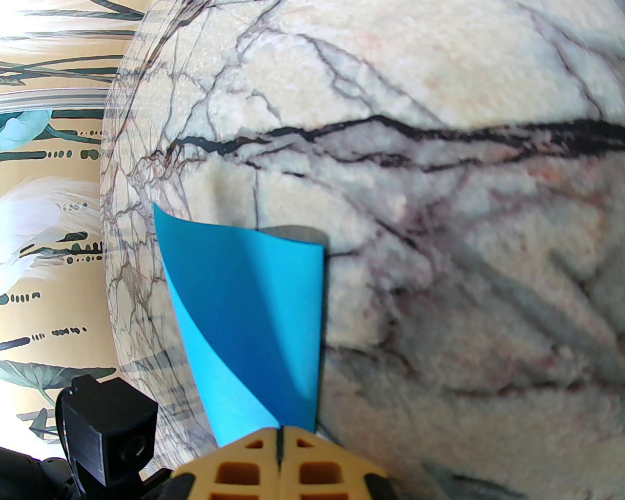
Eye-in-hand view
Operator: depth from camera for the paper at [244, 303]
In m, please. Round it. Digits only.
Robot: 0.11
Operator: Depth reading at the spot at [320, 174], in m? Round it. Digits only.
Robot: 0.09
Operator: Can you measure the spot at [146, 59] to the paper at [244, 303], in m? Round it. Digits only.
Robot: 0.27
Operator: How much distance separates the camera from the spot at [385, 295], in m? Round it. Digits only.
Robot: 0.07
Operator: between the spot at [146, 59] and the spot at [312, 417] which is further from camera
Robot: spot at [146, 59]
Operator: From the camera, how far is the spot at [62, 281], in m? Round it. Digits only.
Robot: 0.54
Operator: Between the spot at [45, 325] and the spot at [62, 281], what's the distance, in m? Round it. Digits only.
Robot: 0.10
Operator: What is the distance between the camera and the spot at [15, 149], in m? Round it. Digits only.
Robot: 0.45
